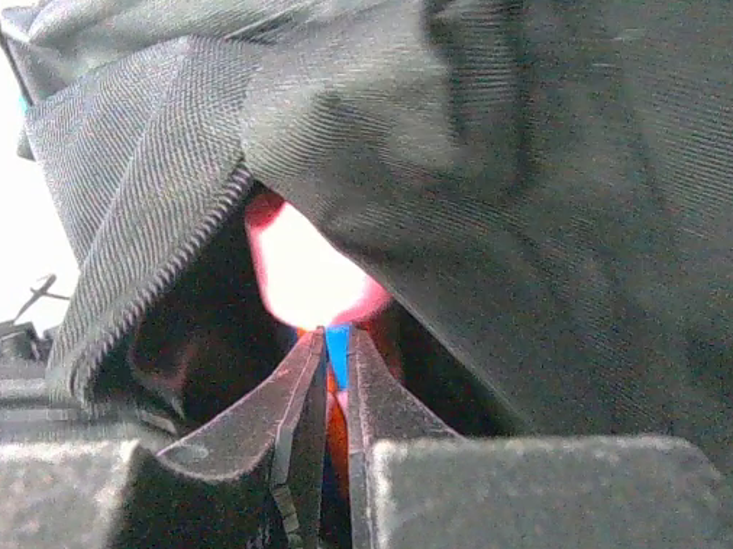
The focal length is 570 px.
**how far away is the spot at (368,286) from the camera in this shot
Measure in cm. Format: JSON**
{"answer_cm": 13.2}

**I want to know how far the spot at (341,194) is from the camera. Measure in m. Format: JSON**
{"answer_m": 0.111}

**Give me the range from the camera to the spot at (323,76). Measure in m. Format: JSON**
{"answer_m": 0.102}

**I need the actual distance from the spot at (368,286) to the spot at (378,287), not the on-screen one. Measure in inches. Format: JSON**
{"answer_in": 0.1}

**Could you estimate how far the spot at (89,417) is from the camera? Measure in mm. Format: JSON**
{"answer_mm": 114}

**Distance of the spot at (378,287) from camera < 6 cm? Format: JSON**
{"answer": false}

